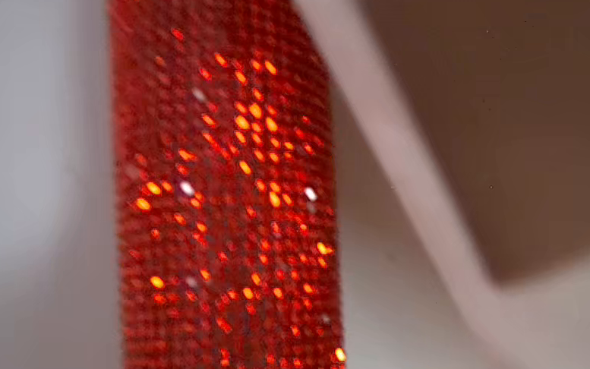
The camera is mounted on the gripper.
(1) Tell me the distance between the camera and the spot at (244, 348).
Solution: 6.8 centimeters
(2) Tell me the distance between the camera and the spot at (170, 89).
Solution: 7.7 centimeters
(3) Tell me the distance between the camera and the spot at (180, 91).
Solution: 7.6 centimeters
